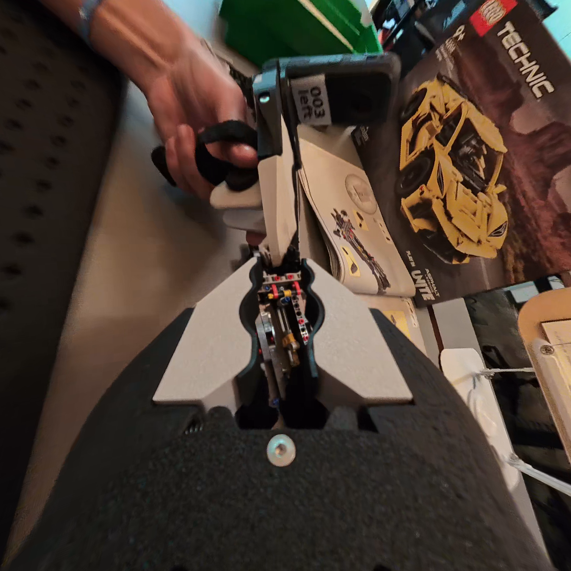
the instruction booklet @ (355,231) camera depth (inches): 15
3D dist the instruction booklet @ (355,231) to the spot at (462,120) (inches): 9
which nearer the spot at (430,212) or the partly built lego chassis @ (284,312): partly built lego chassis @ (284,312)
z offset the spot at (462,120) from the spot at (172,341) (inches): 11
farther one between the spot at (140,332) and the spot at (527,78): spot at (527,78)
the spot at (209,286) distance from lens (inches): 9
